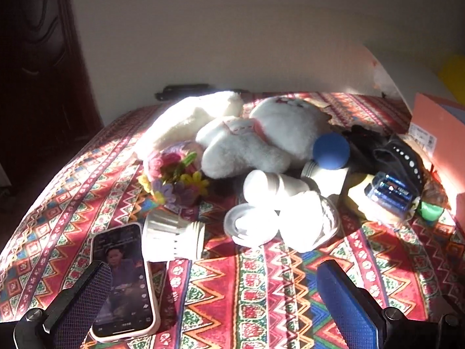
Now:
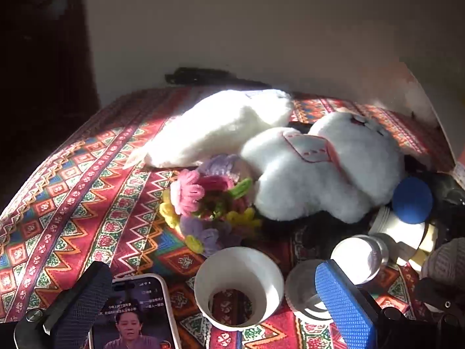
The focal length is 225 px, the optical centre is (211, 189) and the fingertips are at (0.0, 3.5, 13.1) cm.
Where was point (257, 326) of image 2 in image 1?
[205, 250]
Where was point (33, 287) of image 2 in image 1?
[54, 246]
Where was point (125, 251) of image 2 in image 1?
[119, 214]
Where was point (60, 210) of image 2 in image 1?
[74, 197]
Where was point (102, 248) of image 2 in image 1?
[103, 215]
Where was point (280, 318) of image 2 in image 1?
[223, 246]
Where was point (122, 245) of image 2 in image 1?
[117, 211]
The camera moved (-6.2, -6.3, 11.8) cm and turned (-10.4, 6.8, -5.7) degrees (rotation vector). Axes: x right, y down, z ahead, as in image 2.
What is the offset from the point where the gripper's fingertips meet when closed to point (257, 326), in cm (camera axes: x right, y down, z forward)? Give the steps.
Same point in image 1: (205, 250)
Lens distortion: too large to triangulate
Depth by eye ≈ 16.4 cm
Right of the camera ≈ 3.9 cm
Down from the camera ≈ 11.7 cm
From the fingertips = (right, down, depth) - fingertips = (3.9, 11.7, 16.4) - (0.0, 3.5, 13.1) = (3.9, 8.2, 3.3) cm
Is that point where the fingertips would close? no
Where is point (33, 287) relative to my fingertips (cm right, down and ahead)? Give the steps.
Same point in image 1: (54, 246)
Lens distortion: too large to triangulate
Depth by eye ≈ 16.7 cm
Right of the camera ≈ -18.9 cm
Down from the camera ≈ 10.5 cm
From the fingertips = (right, down, depth) - fingertips = (-18.9, 10.5, 16.7) - (0.0, 3.5, 13.1) = (-18.9, 7.0, 3.6) cm
Is that point where the fingertips would close? no
